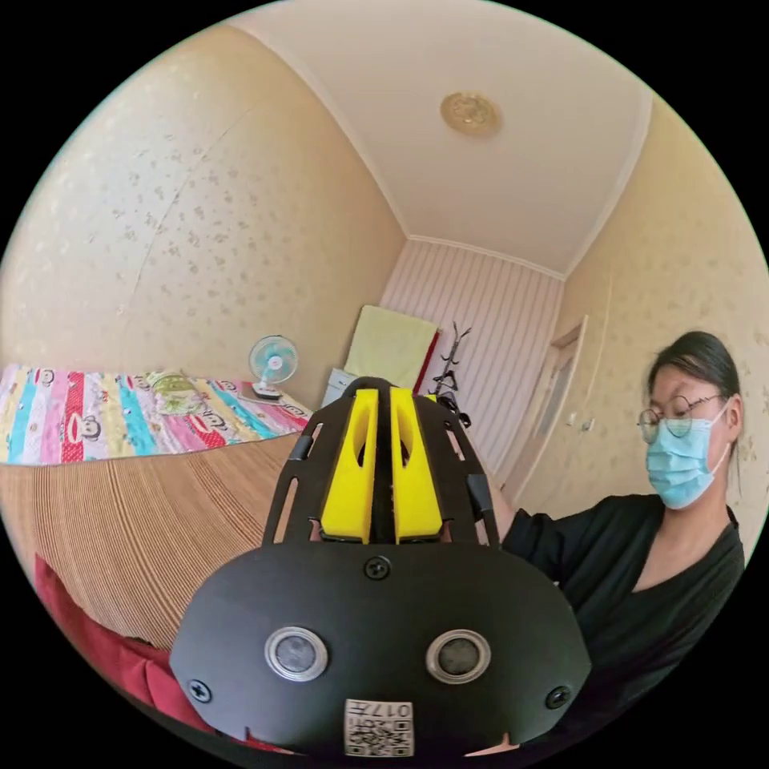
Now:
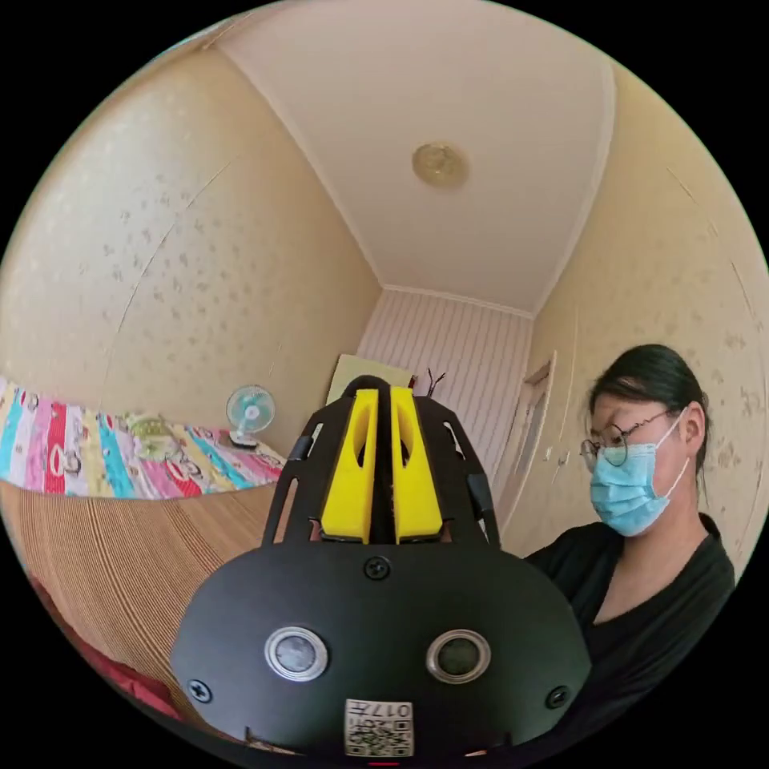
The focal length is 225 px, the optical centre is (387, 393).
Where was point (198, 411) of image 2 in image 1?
[220, 364]
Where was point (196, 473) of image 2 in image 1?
[220, 424]
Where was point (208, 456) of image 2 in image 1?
[232, 408]
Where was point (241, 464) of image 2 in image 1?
[265, 414]
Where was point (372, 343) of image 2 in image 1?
[397, 294]
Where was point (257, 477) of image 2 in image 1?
[281, 426]
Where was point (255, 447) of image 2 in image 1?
[278, 397]
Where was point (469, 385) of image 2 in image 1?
[494, 342]
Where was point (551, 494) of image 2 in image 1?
[571, 460]
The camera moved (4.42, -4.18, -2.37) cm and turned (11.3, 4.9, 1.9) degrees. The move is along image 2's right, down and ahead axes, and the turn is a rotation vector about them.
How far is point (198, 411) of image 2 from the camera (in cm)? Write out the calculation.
Match in image 1: (220, 364)
Lens distortion: too large to triangulate
Depth by eye ≈ 140.2 cm
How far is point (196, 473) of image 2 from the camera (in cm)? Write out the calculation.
Match in image 1: (220, 424)
Lens distortion: too large to triangulate
Depth by eye ≈ 93.5 cm
